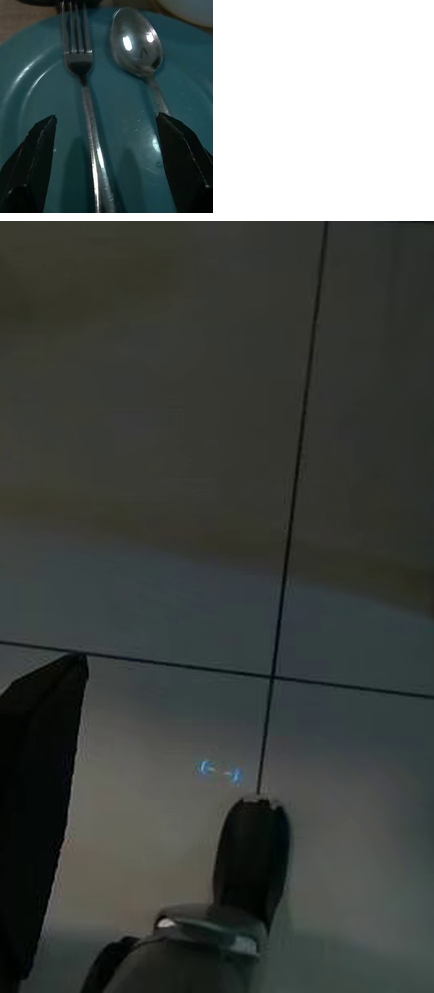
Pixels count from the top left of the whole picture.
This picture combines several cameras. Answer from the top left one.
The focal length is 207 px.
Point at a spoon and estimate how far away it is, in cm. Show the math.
Pixel: (137, 48)
Edge pixels: (118, 64), (162, 59)
Size in the image = sqrt((162 - 118)^2 + (64 - 59)^2) = 44 px
Real size ≈ 3.5 cm
Distance = focal length * real size / size in the image = 207 * 3.5 / 44 = 16.5 cm
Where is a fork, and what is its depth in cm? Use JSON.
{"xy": [84, 83], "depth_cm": 15.2}
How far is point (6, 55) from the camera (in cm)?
15.1
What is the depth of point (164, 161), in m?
0.096
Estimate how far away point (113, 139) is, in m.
0.134
